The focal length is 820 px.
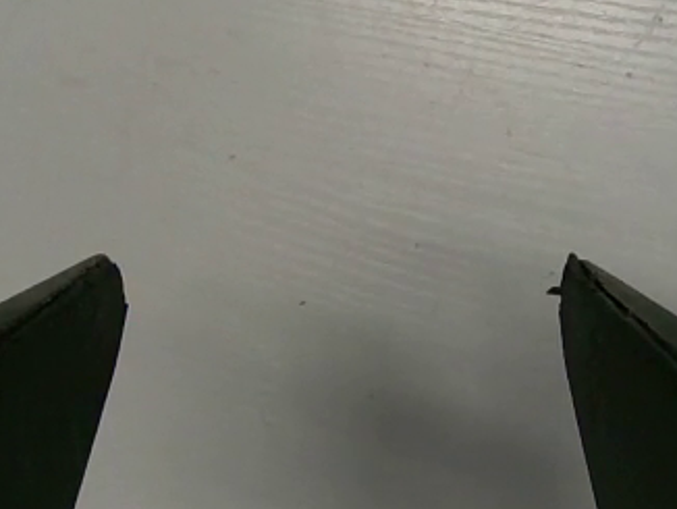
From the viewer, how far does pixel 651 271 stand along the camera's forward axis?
9.19 inches

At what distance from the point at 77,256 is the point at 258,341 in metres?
0.068

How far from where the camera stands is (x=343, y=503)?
26.7cm

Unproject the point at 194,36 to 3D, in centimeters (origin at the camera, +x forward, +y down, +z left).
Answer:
(25.7, -7.0, 4.6)

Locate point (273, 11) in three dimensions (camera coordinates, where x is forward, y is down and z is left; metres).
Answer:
(0.250, -0.076, 0.020)

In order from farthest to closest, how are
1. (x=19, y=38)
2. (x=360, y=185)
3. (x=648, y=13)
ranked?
(x=19, y=38), (x=360, y=185), (x=648, y=13)

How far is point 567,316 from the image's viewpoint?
14.7cm

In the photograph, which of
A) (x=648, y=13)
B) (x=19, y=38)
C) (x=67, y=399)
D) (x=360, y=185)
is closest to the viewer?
(x=67, y=399)

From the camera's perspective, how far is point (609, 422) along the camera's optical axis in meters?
0.120

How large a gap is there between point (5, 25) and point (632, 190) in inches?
8.26

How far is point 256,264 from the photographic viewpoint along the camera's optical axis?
263 mm

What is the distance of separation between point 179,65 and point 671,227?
159mm

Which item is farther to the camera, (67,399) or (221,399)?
(221,399)

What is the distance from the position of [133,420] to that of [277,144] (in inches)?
4.16

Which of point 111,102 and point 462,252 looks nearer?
point 462,252

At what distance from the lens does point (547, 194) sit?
23.7 cm

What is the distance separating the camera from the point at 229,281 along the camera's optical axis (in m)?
0.265

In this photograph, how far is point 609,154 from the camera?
231 millimetres

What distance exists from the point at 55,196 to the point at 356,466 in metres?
0.134

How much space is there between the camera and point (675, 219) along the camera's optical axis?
9.04 inches

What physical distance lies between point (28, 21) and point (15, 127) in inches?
1.41

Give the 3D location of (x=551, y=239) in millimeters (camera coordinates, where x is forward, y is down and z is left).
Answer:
(239, -4, -63)

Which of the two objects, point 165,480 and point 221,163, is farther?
point 165,480
